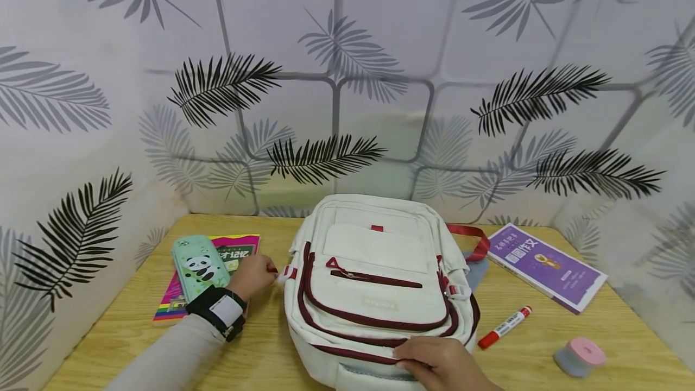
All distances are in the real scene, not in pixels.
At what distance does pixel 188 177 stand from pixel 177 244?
0.20 meters

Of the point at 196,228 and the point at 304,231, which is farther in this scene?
the point at 196,228

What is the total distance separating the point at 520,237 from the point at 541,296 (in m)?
0.18

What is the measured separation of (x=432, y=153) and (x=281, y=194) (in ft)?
1.25

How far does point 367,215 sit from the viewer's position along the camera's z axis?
0.63 meters

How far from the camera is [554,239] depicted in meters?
0.72

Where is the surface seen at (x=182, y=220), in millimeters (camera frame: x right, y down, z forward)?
(-427, 69, 729)

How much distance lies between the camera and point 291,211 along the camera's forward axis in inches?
29.87

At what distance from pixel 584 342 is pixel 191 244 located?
28.32 inches

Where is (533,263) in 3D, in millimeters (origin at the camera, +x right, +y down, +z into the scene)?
(419, 169, 630)

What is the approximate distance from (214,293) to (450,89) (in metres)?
0.56

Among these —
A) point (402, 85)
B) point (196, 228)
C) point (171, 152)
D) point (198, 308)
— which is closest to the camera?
point (198, 308)

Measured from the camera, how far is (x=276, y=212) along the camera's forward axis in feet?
2.48

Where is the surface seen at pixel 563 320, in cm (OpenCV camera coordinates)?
(40.9, 25.9, 52.7)

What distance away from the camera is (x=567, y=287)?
0.58 meters

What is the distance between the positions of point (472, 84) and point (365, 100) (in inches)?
8.00

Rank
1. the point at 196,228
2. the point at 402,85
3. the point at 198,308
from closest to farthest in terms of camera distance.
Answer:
the point at 198,308 < the point at 402,85 < the point at 196,228

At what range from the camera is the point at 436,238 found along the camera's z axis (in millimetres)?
620

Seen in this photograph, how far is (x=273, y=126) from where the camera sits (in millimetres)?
588

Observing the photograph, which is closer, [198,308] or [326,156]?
[198,308]

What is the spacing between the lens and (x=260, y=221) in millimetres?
731

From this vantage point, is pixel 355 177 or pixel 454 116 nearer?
pixel 454 116

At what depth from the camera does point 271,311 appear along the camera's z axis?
1.686ft
